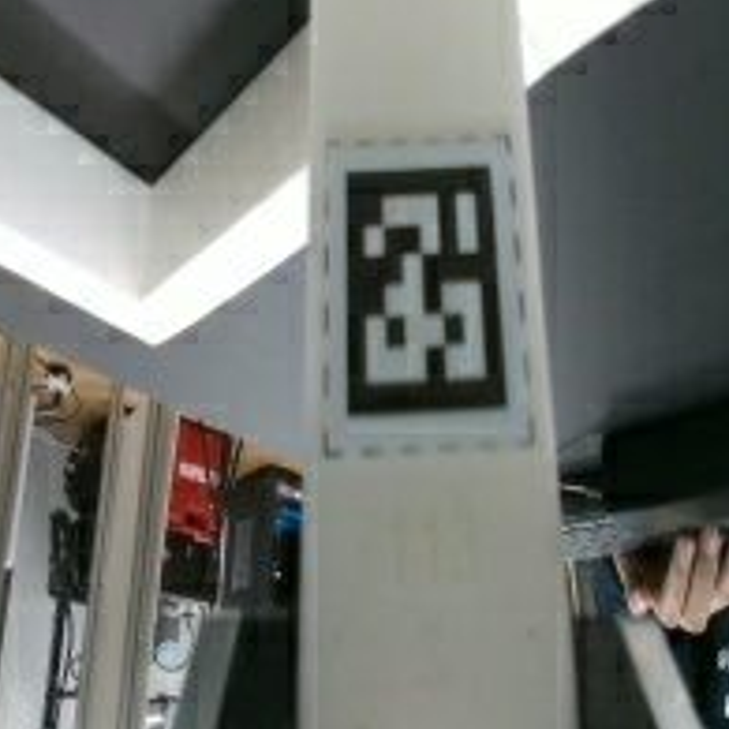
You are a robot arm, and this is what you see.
> How far away does the spot at (644, 506) sit from the point where this was shot?
16.1 in
> what depth is the spot at (188, 502) at
120.9 in
> Is it more than 30 in from the camera to the spot at (5, 271)? (Y/N)
N
> What's the distance from my viewpoint to the spot at (237, 457)?
124.9 in
> Work out how far the spot at (9, 106) is from the camera's viewpoint.
8.5 in
